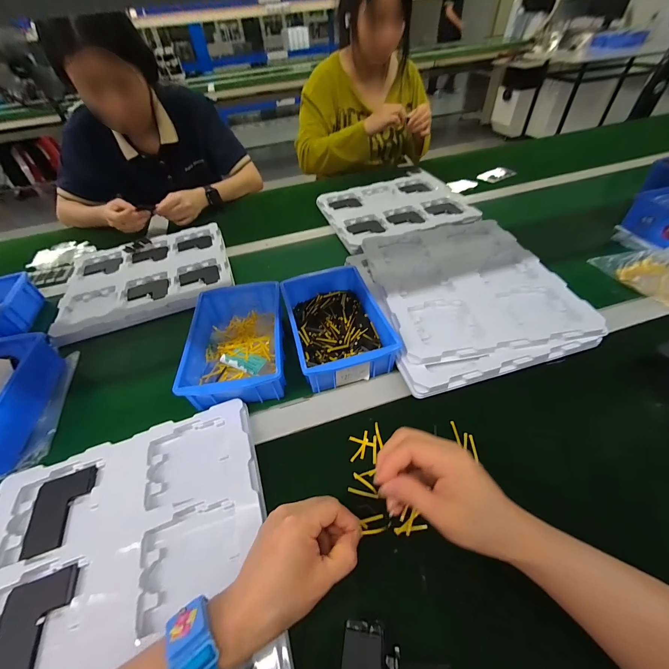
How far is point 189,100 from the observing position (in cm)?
82.3

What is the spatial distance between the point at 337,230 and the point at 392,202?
187mm

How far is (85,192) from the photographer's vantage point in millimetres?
822

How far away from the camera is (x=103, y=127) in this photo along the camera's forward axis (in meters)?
0.764

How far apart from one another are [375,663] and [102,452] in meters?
0.363

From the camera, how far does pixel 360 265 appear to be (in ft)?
1.875

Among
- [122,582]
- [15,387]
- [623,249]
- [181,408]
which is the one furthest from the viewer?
[623,249]

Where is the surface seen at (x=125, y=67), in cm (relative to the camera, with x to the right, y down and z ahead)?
(-44.5, -56.9, 62.8)

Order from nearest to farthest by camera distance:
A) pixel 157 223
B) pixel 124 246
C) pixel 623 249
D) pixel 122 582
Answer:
1. pixel 122 582
2. pixel 623 249
3. pixel 124 246
4. pixel 157 223

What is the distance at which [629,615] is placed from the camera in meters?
0.207

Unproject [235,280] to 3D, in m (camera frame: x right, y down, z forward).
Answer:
(-0.204, -0.111, 0.607)

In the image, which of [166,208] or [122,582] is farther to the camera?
[166,208]

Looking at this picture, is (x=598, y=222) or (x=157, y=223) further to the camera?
(x=157, y=223)

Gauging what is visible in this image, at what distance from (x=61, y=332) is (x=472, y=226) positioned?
824 millimetres

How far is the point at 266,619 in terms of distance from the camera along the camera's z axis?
21.4cm

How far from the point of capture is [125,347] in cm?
53.5

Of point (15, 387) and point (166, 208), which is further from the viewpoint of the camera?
point (166, 208)

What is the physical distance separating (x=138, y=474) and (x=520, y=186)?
41.78 inches

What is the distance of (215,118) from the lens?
873 mm

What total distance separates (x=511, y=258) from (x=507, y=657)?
20.77 inches

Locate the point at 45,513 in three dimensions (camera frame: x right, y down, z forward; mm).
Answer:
(-319, 197, 325)

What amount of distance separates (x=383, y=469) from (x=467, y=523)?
0.070 m

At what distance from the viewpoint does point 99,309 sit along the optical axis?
22.18 inches
